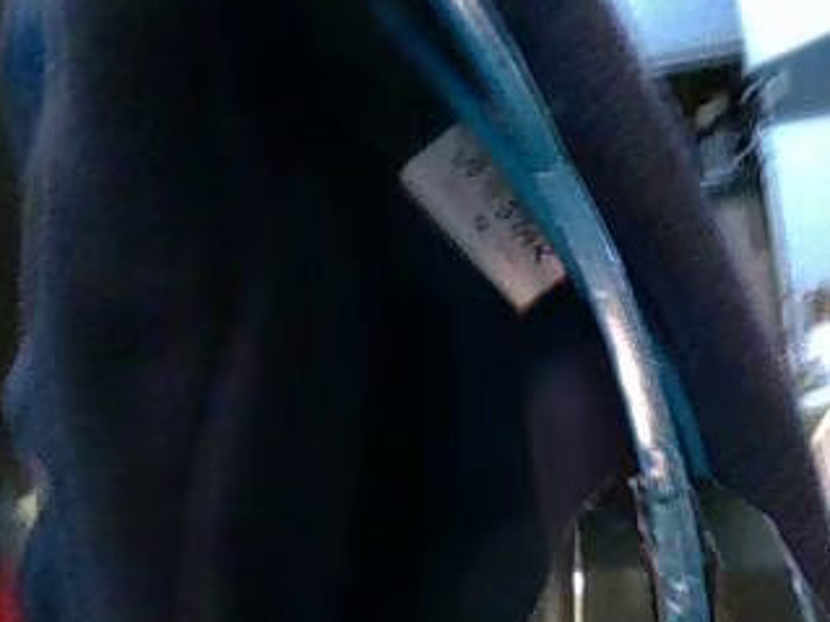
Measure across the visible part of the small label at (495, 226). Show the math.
Real size ≈ 2.1 cm
Edges: (427, 149), (549, 288)
Size in pixels = √((549 − 427)² + (288 − 149)²) = 185 px
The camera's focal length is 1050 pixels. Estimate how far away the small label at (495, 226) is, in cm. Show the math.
Distance = focal length × real size / size in pixels = 1050 × 2.1 / 185 = 11.9 cm
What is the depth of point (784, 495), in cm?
11.2
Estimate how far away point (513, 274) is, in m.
0.125
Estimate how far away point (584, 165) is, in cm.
10.8
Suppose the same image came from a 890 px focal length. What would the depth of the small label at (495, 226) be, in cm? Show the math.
Distance = focal length × real size / size in pixels = 890 × 2.1 / 185 = 10.1 cm
